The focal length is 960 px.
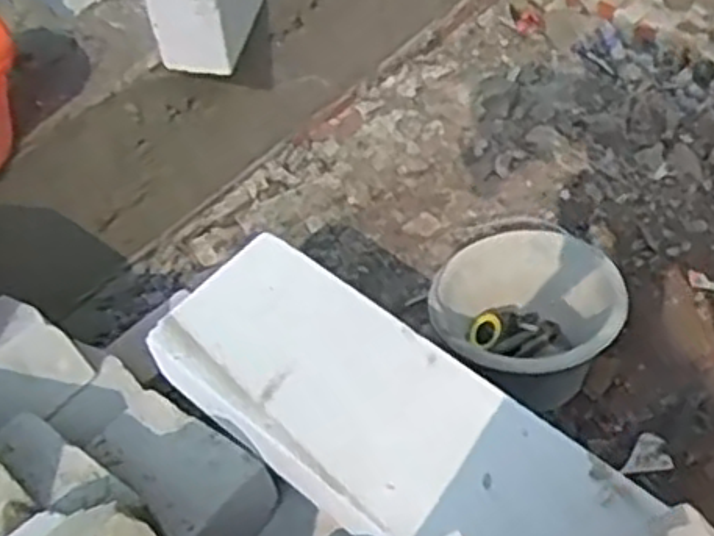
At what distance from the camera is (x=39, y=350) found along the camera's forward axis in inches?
43.57

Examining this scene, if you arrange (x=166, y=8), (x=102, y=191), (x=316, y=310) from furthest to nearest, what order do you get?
(x=102, y=191) → (x=166, y=8) → (x=316, y=310)

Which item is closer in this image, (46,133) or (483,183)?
(46,133)

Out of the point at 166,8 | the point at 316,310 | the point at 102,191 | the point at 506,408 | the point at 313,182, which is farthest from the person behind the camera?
the point at 313,182

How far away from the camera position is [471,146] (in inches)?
66.93

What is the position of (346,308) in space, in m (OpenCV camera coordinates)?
(-0.011, 0.046, 1.075)

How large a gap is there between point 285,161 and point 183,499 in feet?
2.387

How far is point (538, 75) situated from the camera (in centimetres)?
180.6

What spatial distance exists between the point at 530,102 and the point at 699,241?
1.424ft

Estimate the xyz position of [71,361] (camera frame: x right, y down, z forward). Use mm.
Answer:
(-328, 109, 1126)

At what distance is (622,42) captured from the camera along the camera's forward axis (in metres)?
1.834

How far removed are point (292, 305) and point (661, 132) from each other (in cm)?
91.6

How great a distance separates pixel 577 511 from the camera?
2.993ft

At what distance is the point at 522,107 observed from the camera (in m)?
1.756

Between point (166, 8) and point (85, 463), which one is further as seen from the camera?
point (166, 8)

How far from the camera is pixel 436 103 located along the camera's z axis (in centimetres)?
175.2

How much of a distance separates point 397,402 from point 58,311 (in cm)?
65.4

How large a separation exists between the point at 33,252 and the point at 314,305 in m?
0.479

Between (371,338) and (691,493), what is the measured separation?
50.3cm

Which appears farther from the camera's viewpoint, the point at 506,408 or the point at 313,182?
the point at 313,182

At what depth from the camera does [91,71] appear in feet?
4.360

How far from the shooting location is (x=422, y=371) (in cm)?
100.8

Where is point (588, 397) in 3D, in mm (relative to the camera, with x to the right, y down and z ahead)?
(322, 180, 1311)
